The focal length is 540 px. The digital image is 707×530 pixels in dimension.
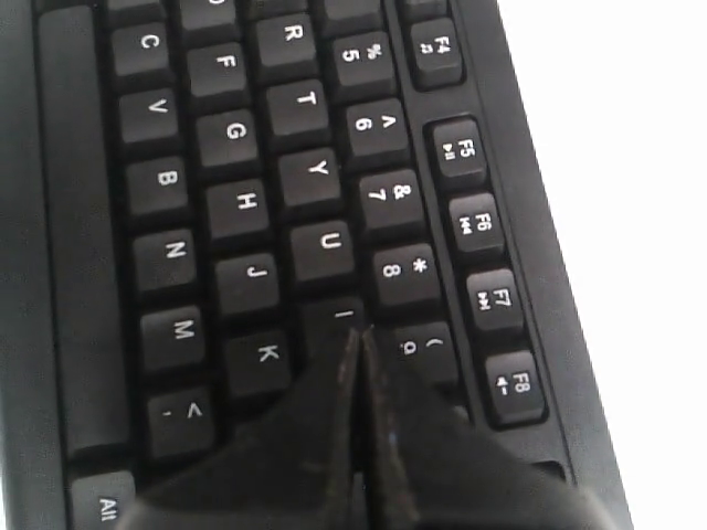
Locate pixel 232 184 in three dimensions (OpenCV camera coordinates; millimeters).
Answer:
(-30, -15, 136)

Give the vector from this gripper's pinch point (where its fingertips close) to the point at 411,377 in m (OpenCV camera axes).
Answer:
(0.008, -0.011, -0.028)

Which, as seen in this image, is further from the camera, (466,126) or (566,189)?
(566,189)

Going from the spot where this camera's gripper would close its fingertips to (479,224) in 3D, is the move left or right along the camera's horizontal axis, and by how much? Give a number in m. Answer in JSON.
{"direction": "right", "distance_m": 0.029}

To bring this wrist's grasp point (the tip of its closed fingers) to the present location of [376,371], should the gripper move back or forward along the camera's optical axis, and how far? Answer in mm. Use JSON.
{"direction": "back", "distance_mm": 26}

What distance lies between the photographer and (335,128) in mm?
140

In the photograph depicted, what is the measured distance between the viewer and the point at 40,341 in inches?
5.18

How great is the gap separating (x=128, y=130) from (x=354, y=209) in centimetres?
6.1

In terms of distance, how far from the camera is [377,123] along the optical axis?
0.453 ft

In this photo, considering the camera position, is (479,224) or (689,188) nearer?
(479,224)

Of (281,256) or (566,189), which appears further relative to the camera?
(566,189)

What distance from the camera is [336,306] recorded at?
130 mm

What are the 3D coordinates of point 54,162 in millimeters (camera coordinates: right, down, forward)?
(-76, -21, 140)

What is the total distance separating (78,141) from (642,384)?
0.531 ft

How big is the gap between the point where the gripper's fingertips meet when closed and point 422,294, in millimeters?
28

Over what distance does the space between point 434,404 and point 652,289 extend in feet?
0.331

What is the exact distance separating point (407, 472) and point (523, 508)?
0.045ft

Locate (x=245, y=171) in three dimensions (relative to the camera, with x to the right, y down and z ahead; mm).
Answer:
(-27, -18, 138)

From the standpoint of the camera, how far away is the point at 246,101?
0.465 feet

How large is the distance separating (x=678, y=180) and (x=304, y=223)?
110mm

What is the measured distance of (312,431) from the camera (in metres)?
0.073

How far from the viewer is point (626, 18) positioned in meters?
0.168

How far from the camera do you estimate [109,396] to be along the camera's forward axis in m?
0.127

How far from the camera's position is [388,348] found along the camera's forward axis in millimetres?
104
